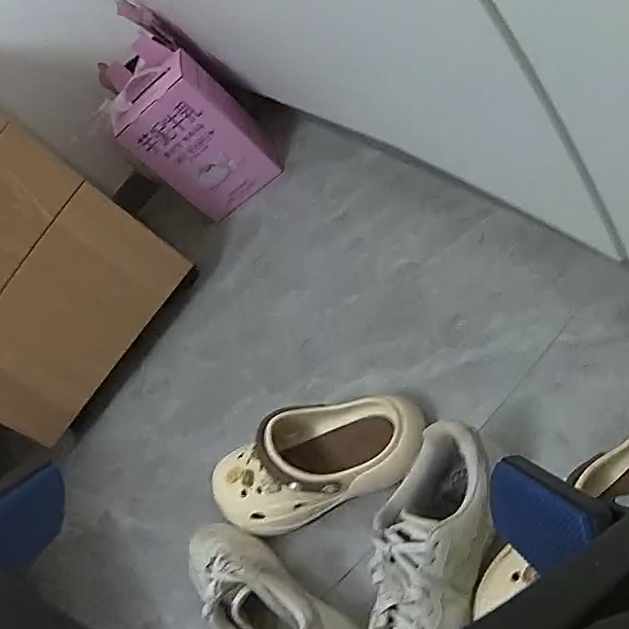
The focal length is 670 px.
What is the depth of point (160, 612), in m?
0.769
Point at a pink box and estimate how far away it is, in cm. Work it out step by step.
Position in the image: (174, 119)
Endpoints: (131, 159), (213, 78)
Size in pixels = √((213 − 131)² + (159 − 78)²) = 115 px
Physical size ≈ 17.9 cm
Distance = focal length × physical size / size in pixels = 670 × 17.9 / 115 = 104.3 cm
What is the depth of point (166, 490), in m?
0.881
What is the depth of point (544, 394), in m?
0.619
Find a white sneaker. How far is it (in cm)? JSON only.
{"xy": [254, 602], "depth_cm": 67.7}
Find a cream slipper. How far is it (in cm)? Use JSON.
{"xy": [368, 444], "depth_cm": 69.7}
